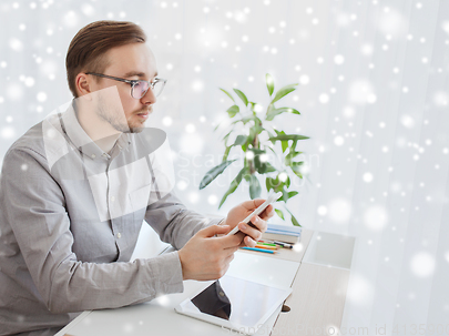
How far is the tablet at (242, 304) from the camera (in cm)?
84.3
